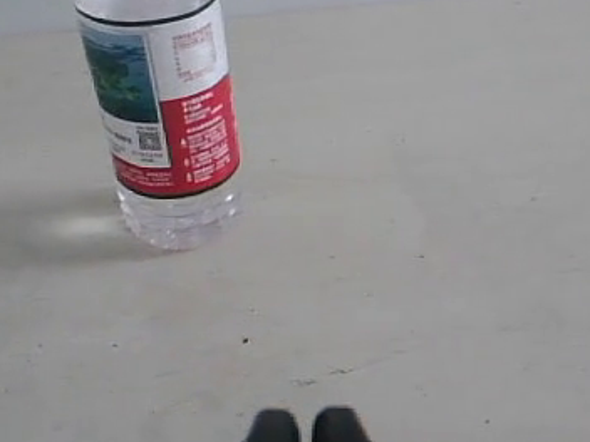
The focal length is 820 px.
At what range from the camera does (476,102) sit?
532mm

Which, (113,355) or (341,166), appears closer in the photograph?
(113,355)

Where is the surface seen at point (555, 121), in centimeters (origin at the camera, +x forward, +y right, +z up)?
(50.7, 16.0, 6.1)

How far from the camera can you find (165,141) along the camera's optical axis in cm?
38.1

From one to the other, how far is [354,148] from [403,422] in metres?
0.211

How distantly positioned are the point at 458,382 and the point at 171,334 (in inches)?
5.08

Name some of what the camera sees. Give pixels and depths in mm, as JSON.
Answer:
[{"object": "bottle", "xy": [156, 79], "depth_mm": 364}]

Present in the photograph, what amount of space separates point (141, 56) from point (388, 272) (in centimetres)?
15.2

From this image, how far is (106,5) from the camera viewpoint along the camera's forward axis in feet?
1.152

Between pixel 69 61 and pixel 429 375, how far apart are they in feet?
1.295

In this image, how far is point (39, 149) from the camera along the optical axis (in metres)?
0.513

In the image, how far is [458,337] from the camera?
0.360 meters

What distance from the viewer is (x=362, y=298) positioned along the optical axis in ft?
1.260

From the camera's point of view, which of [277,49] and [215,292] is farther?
[277,49]

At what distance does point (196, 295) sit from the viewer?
39.3 cm

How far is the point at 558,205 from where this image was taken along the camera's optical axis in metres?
0.436

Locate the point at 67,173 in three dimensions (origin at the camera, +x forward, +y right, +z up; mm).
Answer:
(488, -132, 28)
